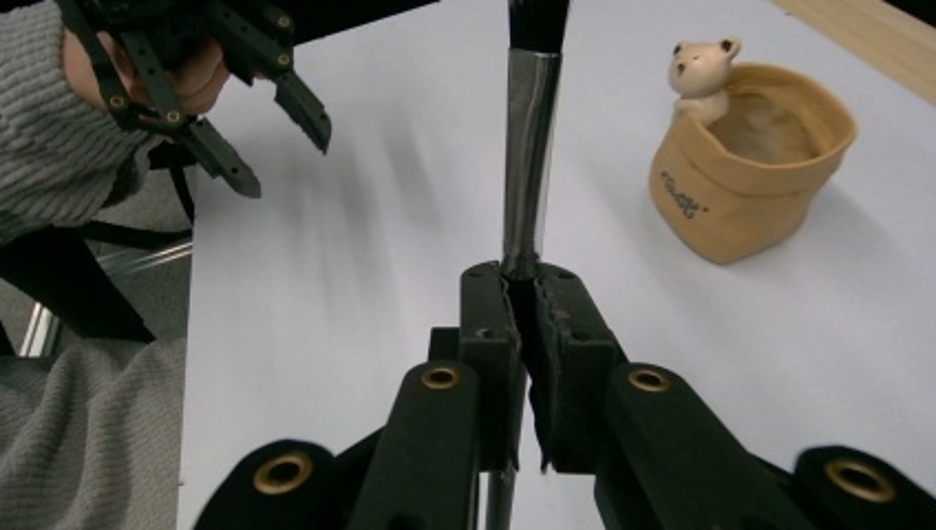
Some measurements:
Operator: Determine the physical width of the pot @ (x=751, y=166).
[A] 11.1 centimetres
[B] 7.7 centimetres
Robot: [B] 7.7 centimetres
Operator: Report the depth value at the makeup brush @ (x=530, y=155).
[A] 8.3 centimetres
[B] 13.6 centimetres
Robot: [A] 8.3 centimetres
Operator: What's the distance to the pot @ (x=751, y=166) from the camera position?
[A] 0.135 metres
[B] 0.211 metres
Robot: [B] 0.211 metres
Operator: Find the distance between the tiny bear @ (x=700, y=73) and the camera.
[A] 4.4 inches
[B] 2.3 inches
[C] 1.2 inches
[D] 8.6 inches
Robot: [D] 8.6 inches
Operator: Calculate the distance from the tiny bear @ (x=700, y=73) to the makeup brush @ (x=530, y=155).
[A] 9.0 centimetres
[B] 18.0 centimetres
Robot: [B] 18.0 centimetres
